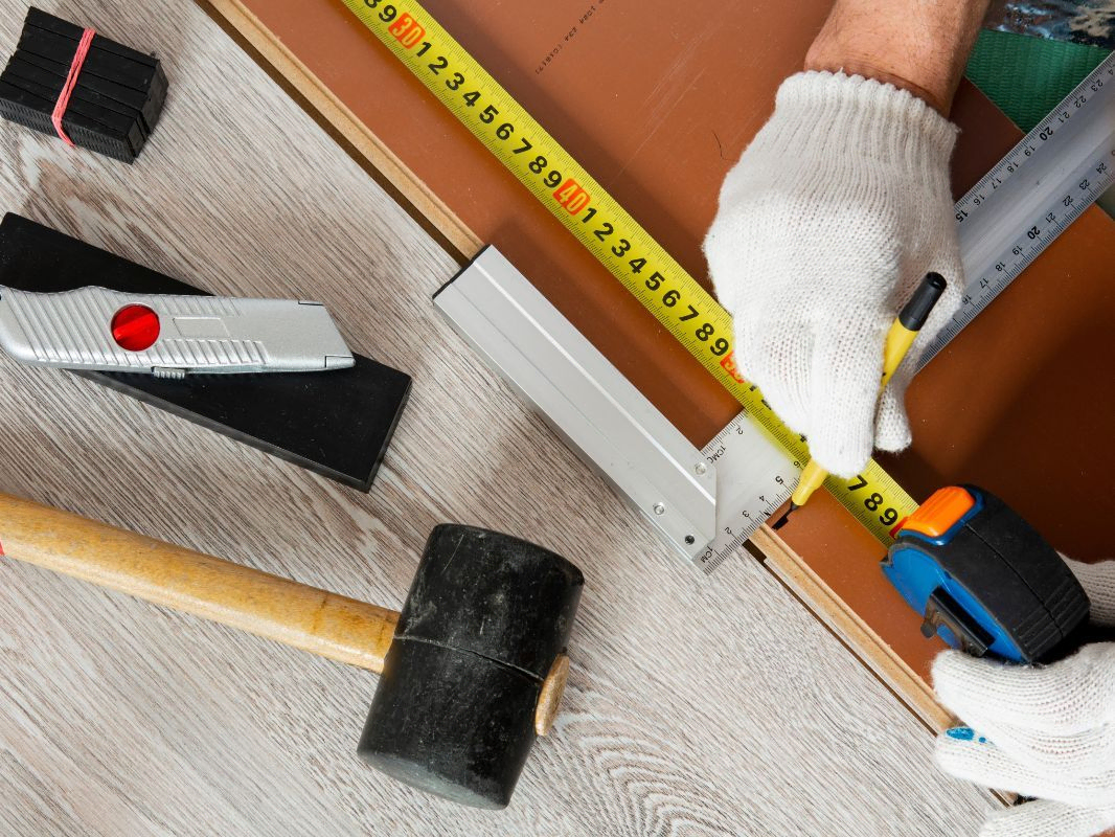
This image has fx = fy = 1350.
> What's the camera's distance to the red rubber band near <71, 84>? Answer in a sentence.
Seen from the camera, the red rubber band near <71, 84> lies at a depth of 23.0 in.
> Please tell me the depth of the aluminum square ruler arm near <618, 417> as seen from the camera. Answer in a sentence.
Relative to the camera, the aluminum square ruler arm near <618, 417> sits at a depth of 23.5 in.
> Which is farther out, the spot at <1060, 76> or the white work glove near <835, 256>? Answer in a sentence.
Ranking the spot at <1060, 76> and the white work glove near <835, 256> by depth, the farther comes out as the spot at <1060, 76>.
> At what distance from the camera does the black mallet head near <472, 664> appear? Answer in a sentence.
The camera is separated from the black mallet head near <472, 664> by 20.6 in.
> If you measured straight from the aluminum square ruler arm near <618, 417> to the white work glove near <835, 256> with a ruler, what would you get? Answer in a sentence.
A string stretched from the aluminum square ruler arm near <618, 417> to the white work glove near <835, 256> would measure 4.6 in.
